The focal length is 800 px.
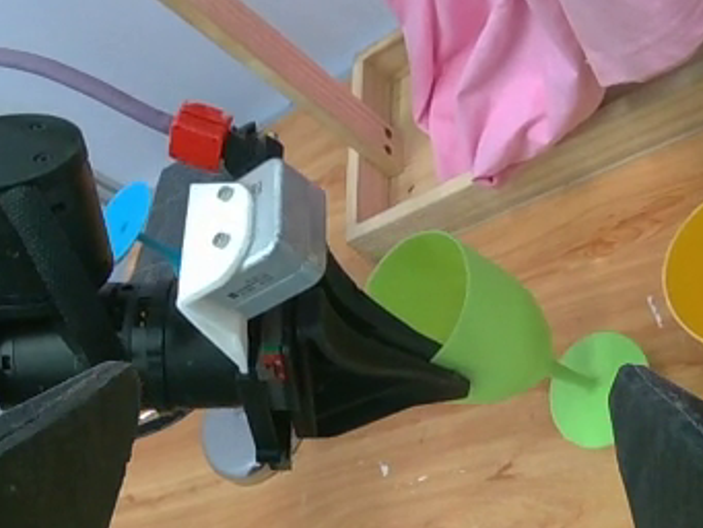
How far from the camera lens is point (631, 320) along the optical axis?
0.555 meters

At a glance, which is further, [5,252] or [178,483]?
[178,483]

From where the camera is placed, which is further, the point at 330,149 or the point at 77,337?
the point at 330,149

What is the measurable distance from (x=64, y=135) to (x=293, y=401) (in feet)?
0.443

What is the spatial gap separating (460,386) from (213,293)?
0.525ft

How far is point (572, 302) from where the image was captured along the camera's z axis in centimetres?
59.7

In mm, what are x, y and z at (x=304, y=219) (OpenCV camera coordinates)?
(-16, -15, 272)

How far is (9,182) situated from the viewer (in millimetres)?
284

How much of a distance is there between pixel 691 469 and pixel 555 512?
456 mm

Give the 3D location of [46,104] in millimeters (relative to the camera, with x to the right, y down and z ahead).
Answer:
(-394, -207, 1069)

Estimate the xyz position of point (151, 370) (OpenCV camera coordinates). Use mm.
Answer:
(-81, 43, 330)

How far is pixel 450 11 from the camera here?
2.329 feet

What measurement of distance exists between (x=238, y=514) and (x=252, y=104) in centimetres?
52.7

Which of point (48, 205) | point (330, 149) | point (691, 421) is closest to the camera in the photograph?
point (691, 421)

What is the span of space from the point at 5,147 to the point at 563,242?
439 mm

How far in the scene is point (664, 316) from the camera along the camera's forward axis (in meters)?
0.538

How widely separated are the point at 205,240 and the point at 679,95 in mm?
413

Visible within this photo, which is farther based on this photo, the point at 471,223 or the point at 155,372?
the point at 471,223

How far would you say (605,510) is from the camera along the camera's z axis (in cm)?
50.9

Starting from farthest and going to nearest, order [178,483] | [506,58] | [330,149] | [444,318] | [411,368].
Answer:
[330,149] > [178,483] > [506,58] > [444,318] > [411,368]

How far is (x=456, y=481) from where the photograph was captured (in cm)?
60.1

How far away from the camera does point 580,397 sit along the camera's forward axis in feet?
1.792

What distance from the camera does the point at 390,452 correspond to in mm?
658
